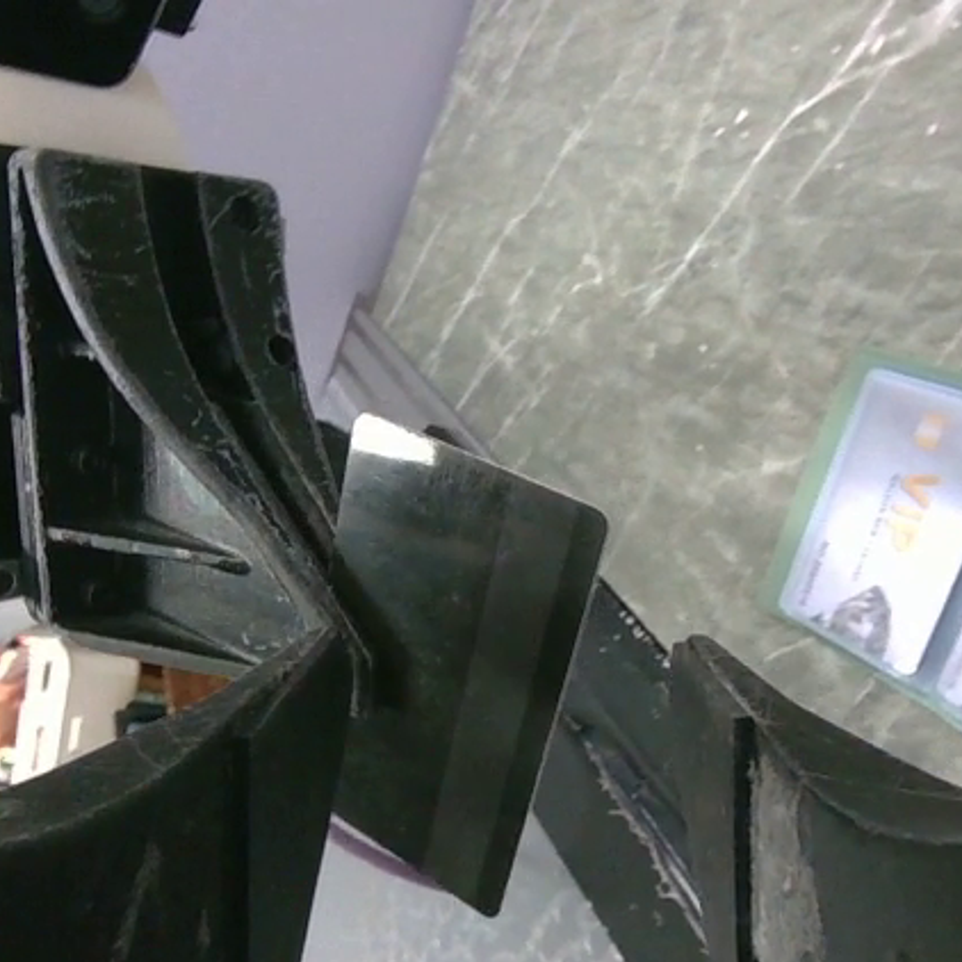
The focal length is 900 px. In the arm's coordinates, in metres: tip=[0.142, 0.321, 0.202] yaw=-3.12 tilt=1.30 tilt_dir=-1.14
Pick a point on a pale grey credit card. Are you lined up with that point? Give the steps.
Pale grey credit card: at (924, 450)
Spot straight below the gripper: (528, 642)
Offset right in the image: about -0.033 m (measured in the arm's xy plane; from this camera angle, the point appears right of the landing spot)
Offset up in the image: about 0.075 m
Image right, in the arm's axes = (cos(yaw), sin(yaw)) = (cos(-3.12), sin(-3.12)) = (-1.000, -0.022)
Image up, in the arm's axes = (-sin(yaw), cos(yaw)) = (0.022, -1.000)
Move = offset right * image right + offset up * image up = -0.033 * (-1.000, -0.022) + 0.075 * (0.022, -1.000) = (0.035, -0.074) m
Goal = tip + move = (0.142, 0.321) + (0.035, -0.074) = (0.177, 0.247) m
Distance to move = sqrt(0.035^2 + (-0.074)^2) = 0.082 m
Lined up (within 0.02 m)? 0.082 >= 0.02, so no
